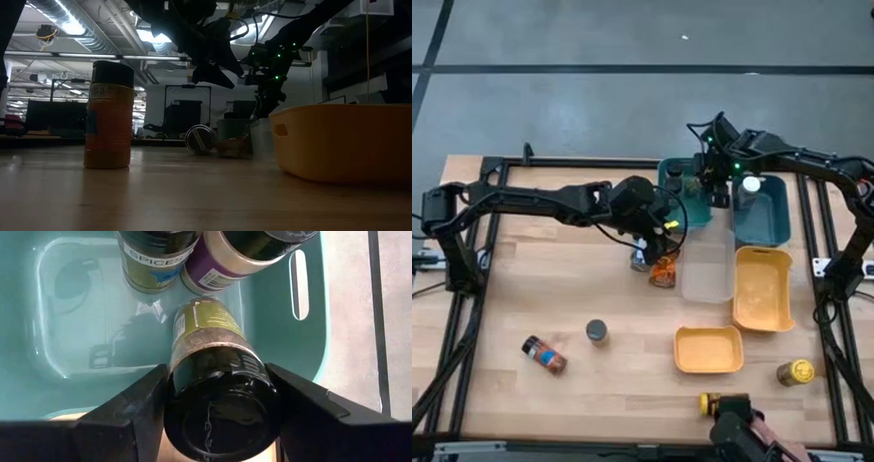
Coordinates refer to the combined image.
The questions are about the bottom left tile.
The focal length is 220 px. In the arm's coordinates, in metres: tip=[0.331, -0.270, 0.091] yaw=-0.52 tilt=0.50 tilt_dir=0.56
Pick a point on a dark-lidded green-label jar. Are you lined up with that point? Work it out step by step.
Dark-lidded green-label jar: pixel (212, 366)
Going straight down, the gripper lands at: (212, 376)
Gap right in the picture ≈ -0.011 m
Gap up in the picture ≈ 0.007 m
Picture right, in the arm's axes = (cos(yaw), sin(yaw)) = (cos(-0.52), sin(-0.52)) = (0.868, -0.497)
Picture up, in the arm's axes = (-sin(yaw), cos(yaw)) = (0.497, 0.868)
Move = gap right · picture right + gap up · picture up = -0.011 · (0.868, -0.497) + 0.007 · (0.497, 0.868) = (-0.006, 0.012) m
Target = tip + move = (0.331, -0.270) + (-0.006, 0.012) = (0.325, -0.258) m
Length of the move = √((-0.006)² + 0.012²) = 0.013 m
Lined up (within 0.02 m)? 0.013 < 0.02, so yes
